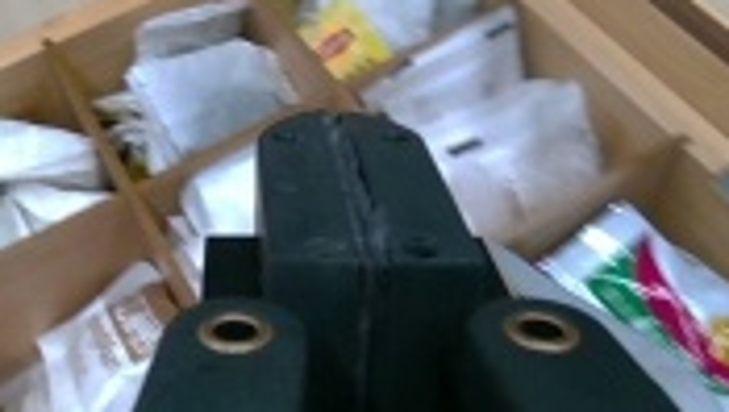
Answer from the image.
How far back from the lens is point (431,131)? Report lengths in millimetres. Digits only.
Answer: 285
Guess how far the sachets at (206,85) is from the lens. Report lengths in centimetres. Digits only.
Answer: 27.9
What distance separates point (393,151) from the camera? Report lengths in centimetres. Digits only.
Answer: 11.4
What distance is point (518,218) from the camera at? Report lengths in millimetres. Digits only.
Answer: 269
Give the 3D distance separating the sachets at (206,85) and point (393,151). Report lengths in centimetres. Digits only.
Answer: 17.6
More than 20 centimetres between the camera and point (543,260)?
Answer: Yes
